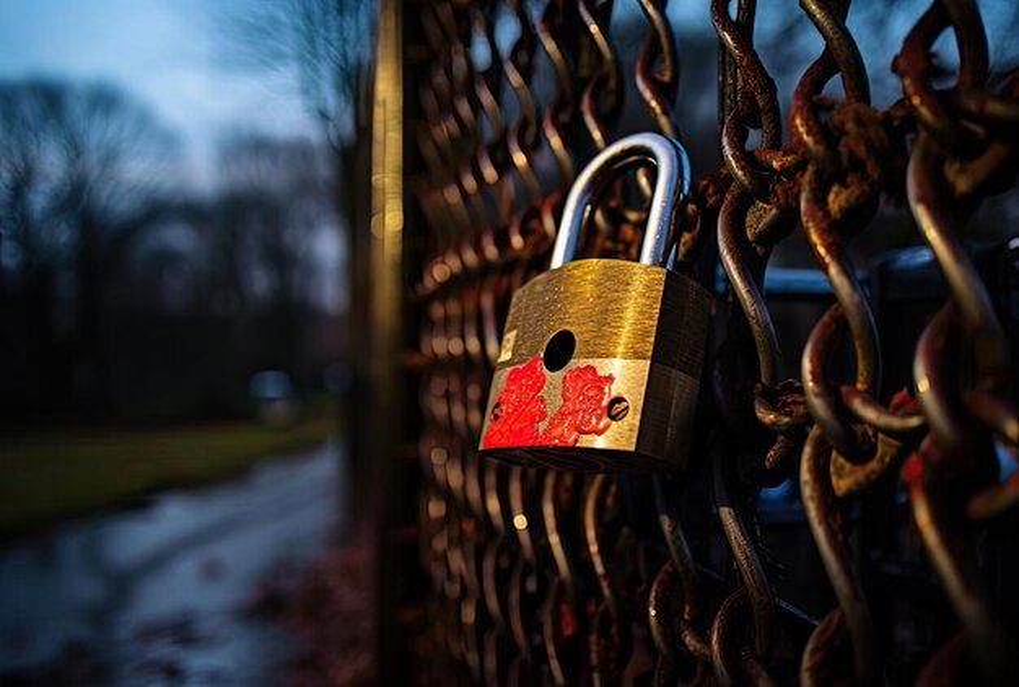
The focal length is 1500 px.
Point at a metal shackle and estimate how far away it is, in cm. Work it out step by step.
Location: (607, 173)
Edges: (552, 251), (686, 152)
Span in the image = sqrt((686 - 552)**2 + (251 - 152)**2) = 167 px
Physical span ~ 3.2 cm
Depth = focal length * physical span / span in the image = 1500 * 3.2 / 167 = 28.7 cm
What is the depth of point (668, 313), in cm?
26.3
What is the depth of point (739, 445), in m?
0.27
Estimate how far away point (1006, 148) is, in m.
0.20
